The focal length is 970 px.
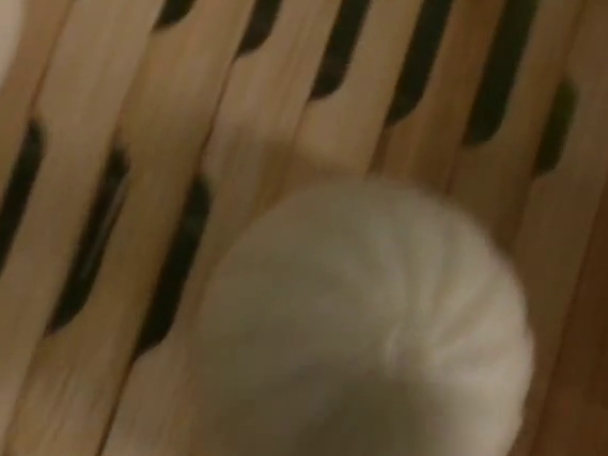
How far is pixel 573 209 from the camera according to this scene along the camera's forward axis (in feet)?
0.575

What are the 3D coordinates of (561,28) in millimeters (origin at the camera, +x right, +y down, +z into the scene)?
(48, -37, 181)

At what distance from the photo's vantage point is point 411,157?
17.5 cm

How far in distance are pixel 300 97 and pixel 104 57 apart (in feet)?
0.114

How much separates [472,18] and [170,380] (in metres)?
0.085

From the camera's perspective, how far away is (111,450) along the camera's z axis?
0.164m

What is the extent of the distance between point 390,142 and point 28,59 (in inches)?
2.54

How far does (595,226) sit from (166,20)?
86 mm

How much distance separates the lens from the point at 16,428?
16.3 centimetres

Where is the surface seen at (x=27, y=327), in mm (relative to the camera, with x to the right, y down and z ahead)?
(-46, 17, 166)

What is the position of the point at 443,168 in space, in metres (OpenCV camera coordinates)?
(0.025, -0.011, 0.175)

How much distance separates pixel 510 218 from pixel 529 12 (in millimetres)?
39

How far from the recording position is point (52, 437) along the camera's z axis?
0.163 m

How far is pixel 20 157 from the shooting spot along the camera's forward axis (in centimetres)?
17.2

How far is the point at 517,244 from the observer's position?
0.569 ft

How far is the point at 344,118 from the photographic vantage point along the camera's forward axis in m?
0.175

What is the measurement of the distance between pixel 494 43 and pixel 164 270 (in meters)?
0.073

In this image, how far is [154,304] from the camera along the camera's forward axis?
0.552 feet
